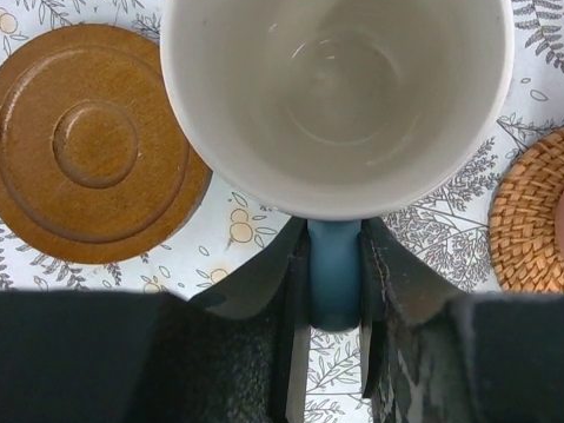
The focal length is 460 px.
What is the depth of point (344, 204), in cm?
11.4
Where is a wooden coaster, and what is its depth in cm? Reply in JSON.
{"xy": [90, 167], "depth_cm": 21.3}
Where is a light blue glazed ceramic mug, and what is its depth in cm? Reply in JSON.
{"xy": [338, 20], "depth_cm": 16.3}
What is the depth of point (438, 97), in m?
0.14
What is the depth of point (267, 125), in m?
0.15
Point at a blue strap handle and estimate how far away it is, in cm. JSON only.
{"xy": [336, 250], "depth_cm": 12.0}
